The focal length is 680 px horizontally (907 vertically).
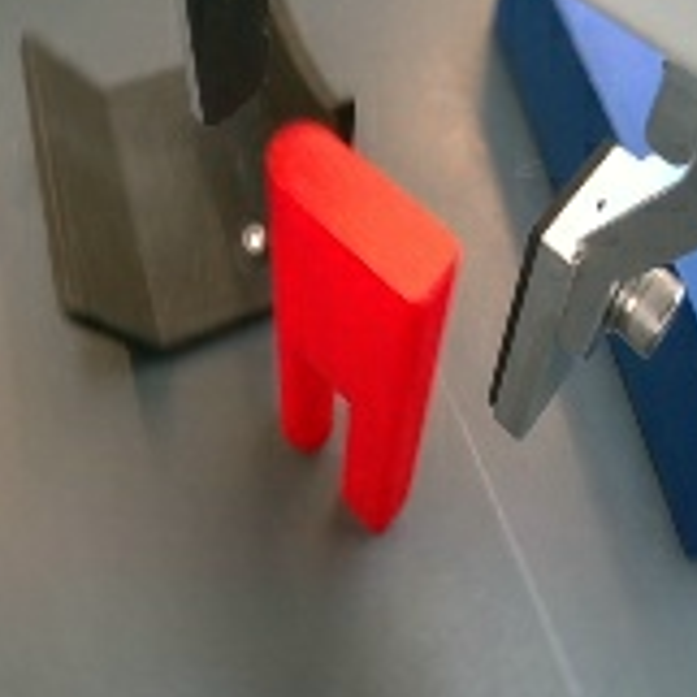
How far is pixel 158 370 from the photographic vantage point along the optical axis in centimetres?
26.0

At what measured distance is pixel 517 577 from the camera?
0.762 feet

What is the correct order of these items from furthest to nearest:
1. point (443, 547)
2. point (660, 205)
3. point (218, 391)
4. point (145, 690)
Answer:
1. point (218, 391)
2. point (443, 547)
3. point (145, 690)
4. point (660, 205)

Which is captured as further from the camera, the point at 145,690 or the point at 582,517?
the point at 582,517

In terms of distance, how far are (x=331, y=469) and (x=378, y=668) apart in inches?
2.18

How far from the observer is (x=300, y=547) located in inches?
9.18

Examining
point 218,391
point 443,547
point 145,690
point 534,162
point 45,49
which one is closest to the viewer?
point 145,690

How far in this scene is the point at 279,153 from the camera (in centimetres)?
17.2

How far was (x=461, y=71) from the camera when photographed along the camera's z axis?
0.344 meters

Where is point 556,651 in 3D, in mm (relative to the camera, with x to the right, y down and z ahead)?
(68, 75, 222)

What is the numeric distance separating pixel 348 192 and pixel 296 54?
4.05 inches

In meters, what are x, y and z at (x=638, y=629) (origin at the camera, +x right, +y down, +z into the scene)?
(0.097, 0.071, 0.227)

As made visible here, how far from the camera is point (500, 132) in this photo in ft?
1.070

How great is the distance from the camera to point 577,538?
0.240m

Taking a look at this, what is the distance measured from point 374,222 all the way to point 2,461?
6.37 inches

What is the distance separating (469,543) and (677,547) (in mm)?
74

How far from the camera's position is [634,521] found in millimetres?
243

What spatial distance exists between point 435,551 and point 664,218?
15.0 centimetres

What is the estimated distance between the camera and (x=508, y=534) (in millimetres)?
239

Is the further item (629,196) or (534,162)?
(534,162)

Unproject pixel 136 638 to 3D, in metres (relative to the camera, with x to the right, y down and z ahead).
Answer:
(-0.069, 0.071, 0.217)

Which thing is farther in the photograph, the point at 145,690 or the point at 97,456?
the point at 97,456

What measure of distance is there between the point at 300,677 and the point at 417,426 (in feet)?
0.235
